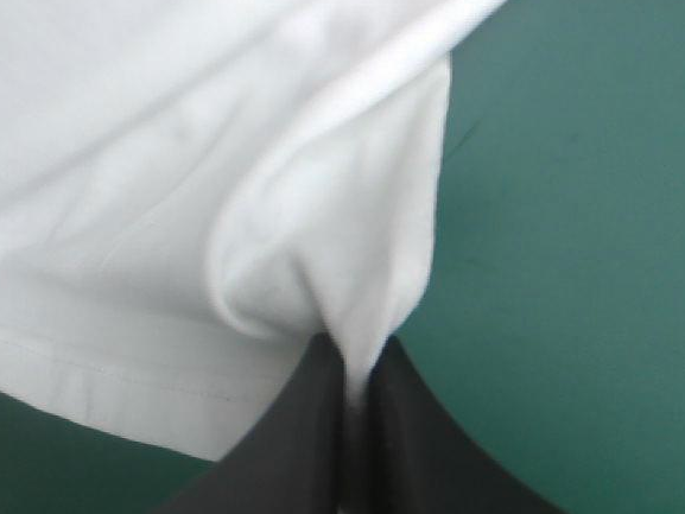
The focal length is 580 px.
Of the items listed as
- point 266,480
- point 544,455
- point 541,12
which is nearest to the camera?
point 266,480

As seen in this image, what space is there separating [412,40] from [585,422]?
16.6cm

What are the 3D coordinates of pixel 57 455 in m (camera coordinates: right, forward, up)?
(-0.120, 0.256, -0.083)

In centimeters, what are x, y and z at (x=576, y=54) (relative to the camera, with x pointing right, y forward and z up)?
(8.0, 19.7, 6.9)

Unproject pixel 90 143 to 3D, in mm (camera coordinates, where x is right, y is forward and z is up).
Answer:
(-91, 212, 41)

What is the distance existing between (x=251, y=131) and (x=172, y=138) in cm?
3.0

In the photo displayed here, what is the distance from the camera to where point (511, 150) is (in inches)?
8.26

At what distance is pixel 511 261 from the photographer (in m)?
0.224

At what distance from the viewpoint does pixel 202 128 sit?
0.684ft

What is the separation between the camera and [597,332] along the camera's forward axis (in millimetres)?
232

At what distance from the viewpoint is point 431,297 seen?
9.05 inches

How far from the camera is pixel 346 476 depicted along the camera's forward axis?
109 millimetres

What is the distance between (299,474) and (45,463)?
22.9 centimetres

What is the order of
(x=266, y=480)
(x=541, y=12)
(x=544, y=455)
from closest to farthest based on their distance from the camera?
(x=266, y=480) < (x=541, y=12) < (x=544, y=455)

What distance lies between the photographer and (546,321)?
0.231 meters

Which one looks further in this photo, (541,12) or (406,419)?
(541,12)

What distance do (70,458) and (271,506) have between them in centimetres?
22.6

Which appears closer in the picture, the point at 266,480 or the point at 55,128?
the point at 266,480

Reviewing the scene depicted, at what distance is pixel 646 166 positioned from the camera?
0.210 meters

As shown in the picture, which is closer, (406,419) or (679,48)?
(406,419)

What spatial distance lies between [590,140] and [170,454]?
0.208 meters

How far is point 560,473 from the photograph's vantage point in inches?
9.85

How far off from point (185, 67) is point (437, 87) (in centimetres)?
8.8
